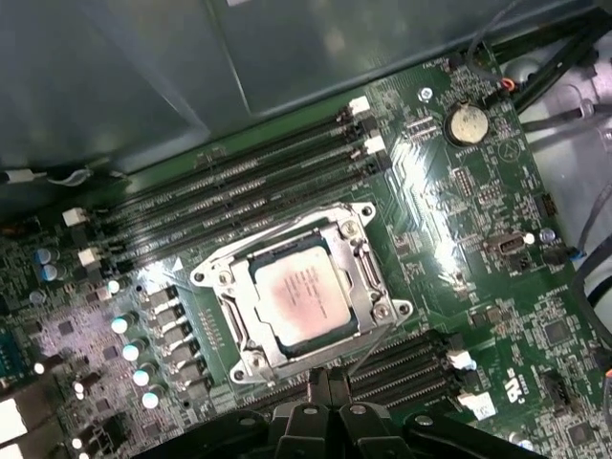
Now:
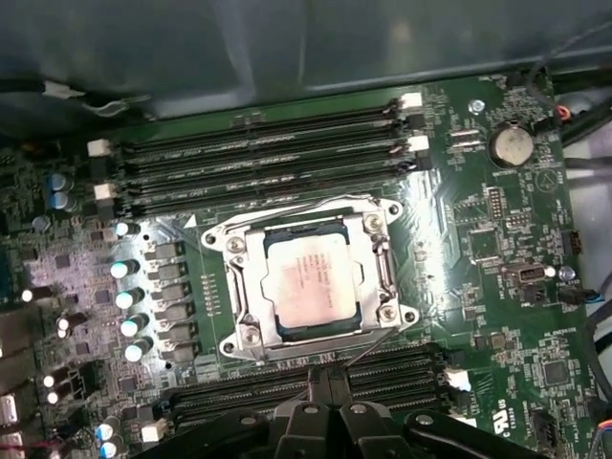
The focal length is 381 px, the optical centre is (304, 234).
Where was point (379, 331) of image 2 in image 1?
[377, 329]
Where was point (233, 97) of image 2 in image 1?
[190, 138]
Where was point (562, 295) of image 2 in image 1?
[546, 258]
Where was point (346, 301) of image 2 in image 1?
[339, 308]
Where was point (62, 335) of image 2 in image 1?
[80, 397]
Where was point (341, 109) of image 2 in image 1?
[296, 126]
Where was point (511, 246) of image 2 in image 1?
[487, 220]
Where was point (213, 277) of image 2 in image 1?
[210, 312]
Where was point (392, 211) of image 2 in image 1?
[366, 213]
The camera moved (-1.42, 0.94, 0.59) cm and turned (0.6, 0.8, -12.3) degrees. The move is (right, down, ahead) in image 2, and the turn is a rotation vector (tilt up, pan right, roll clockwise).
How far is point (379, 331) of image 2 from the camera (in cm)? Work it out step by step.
Match in image 1: (377, 329)
Lens distortion: small
Without the rotation = (377, 329) rotated by (-0.6, -0.8, 12.3) degrees = (349, 346)
Shift in x = 349 - 379 = -30 px
Pixels from centre = 349 - 304 = 45 px
Depth = (focal length * move right - pixels from centre * move ahead) / shift = (381 * (-1.42) - 45 * 0.59) / (-30) = (-541.02 - 26.55) / (-30) = -567.57 / (-30) = 18.9 cm
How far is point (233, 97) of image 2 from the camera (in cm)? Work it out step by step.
Match in image 1: (190, 138)
Lens distortion: small
Without the rotation = (190, 138) rotated by (-0.6, -0.8, 12.3) degrees = (207, 119)
Shift in x = 207 - 233 = -26 px
Pixels from centre = 207 - 304 = -97 px
Depth = (focal length * move right - pixels from centre * move ahead) / shift = (381 * (-1.42) - (-97) * 0.59) / (-26) = (-541.02 - (-57.23)) / (-26) = -483.79 / (-26) = 18.6 cm
